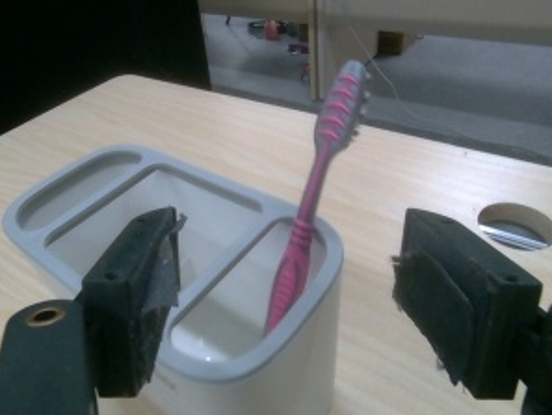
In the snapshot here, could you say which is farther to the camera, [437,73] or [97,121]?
[437,73]

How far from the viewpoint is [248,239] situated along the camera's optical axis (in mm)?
155

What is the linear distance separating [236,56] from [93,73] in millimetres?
1265

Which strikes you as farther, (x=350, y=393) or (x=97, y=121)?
(x=97, y=121)

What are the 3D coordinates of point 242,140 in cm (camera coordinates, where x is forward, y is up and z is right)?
(41.8, 6.9, -3.5)

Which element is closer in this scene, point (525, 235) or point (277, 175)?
point (525, 235)

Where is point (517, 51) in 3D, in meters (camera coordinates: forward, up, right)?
(1.915, 0.718, 1.108)

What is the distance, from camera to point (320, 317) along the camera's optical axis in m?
0.144

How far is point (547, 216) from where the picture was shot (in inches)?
12.00

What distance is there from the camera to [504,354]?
0.072 metres

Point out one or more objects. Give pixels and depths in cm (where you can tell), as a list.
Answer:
- pale grey holder (90, 185)
- pink toothbrush (309, 205): 15.4 cm

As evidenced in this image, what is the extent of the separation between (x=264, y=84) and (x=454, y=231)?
6.110ft

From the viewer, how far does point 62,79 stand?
2.998ft

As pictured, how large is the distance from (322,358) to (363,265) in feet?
0.417

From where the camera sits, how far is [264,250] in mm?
174

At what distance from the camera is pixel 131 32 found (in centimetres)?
108.7

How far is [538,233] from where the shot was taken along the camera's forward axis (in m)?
0.309
